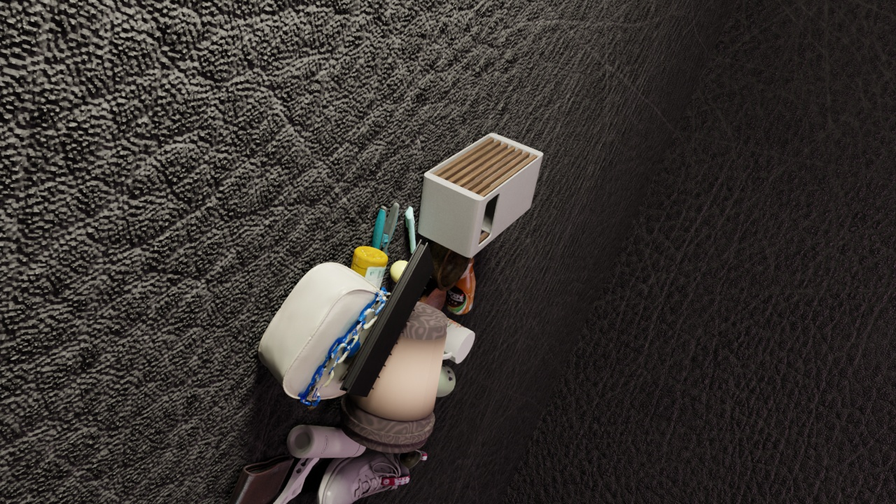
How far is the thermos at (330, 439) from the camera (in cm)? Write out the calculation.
Edge pixels: (287, 447), (365, 447)
Physical size parallel to the image plane ≈ 13.9 cm
Size in the image = 365 − 287 = 78 px
Focal length ≈ 640 px
Depth = focal length × physical size ÷ size in the image = 640 × 13.9 ÷ 78 = 114.1 cm
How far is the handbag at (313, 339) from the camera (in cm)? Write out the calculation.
Edge pixels: (347, 267), (289, 396)
Physical size parallel to the image plane ≈ 20.4 cm
Size in the image = √((347 − 289)² + (396 − 267)²) = 141 px
Depth = focal length × physical size ÷ size in the image = 640 × 20.4 ÷ 141 = 92.6 cm
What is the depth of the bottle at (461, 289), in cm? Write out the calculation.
Edge pixels: (470, 258), (464, 314)
Physical size parallel to the image plane ≈ 11.7 cm
Size in the image = √((470 − 464)² + (314 − 258)²) = 56 px
Depth = focal length × physical size ÷ size in the image = 640 × 11.7 ÷ 56 = 133.7 cm
